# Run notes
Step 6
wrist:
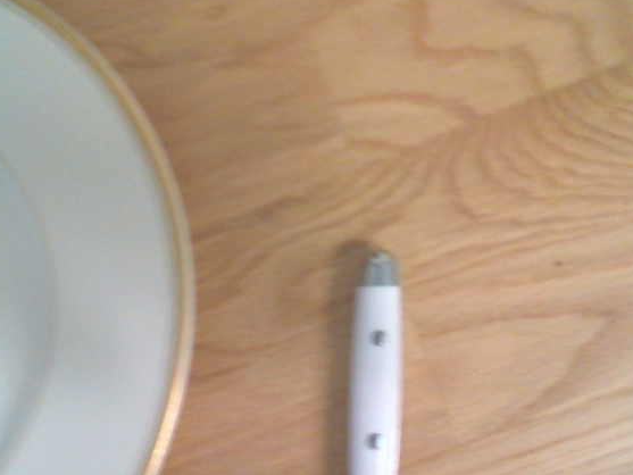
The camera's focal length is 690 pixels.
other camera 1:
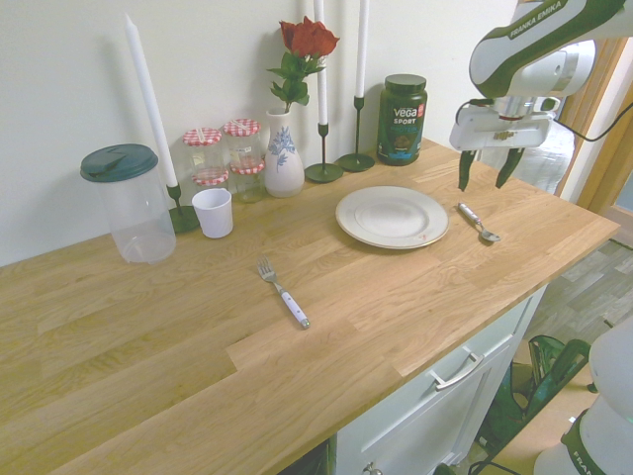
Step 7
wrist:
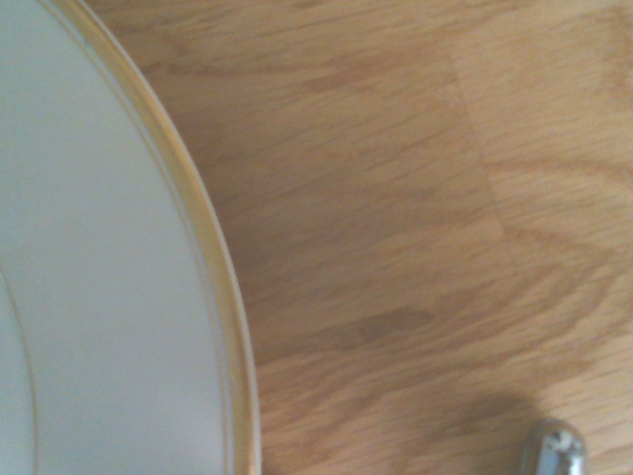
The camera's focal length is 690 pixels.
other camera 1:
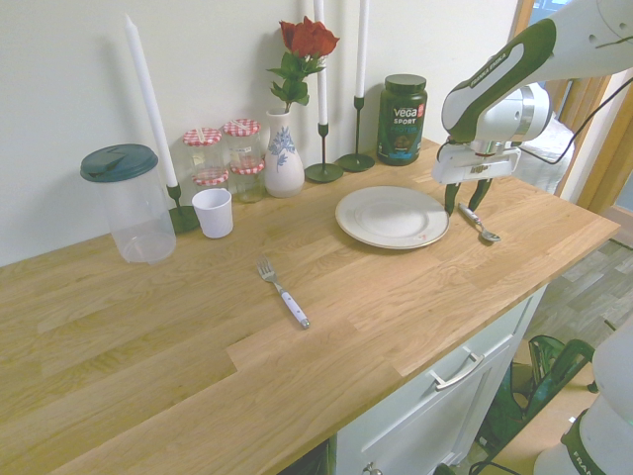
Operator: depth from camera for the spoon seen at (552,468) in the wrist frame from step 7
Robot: approx. 14.3 centimetres
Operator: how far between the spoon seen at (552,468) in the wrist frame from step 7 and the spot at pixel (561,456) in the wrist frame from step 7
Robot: approx. 0.3 centimetres
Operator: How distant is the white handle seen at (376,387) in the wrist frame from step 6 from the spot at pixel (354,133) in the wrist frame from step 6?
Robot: approx. 8.7 centimetres
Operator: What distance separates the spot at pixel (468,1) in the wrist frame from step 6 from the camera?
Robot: approx. 24.6 centimetres
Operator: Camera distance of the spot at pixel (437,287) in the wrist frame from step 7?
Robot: approx. 15.7 centimetres
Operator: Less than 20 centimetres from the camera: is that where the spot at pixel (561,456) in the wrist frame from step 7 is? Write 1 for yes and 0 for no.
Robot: 1
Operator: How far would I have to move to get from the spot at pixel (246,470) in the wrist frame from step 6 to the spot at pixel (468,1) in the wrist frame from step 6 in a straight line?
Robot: approx. 18.0 centimetres
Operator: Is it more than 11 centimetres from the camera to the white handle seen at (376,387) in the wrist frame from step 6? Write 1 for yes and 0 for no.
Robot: 1
